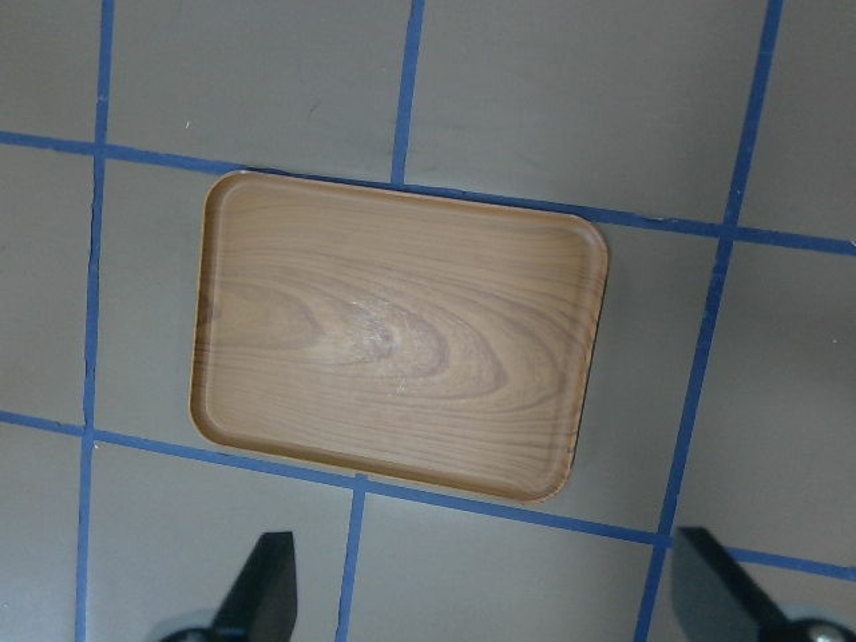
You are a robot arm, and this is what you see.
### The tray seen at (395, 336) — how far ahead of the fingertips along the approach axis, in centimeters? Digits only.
33.0

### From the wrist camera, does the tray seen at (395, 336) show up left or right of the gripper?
left

